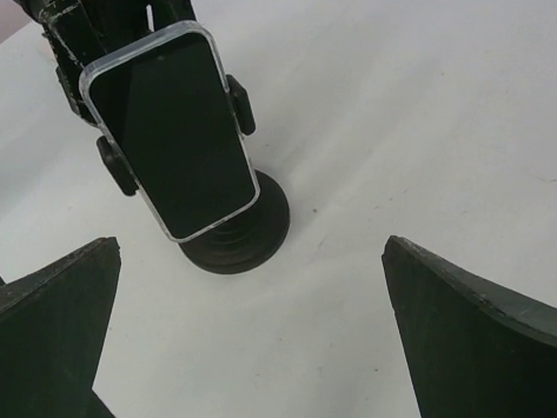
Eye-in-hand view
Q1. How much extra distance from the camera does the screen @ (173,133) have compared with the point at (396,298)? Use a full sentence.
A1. Depth-wise, the screen @ (173,133) exceeds the point at (396,298) by 12.8 centimeters.

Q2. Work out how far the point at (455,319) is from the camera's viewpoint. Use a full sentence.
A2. The distance from the camera to the point at (455,319) comes out to 10.2 centimeters.

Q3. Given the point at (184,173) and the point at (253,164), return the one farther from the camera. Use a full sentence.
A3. Comparing how far the point at (184,173) and the point at (253,164) are from the camera, the farther is the point at (253,164).

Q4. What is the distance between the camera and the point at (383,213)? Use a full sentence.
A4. From the look of it, the point at (383,213) is 42.8 centimeters from the camera.

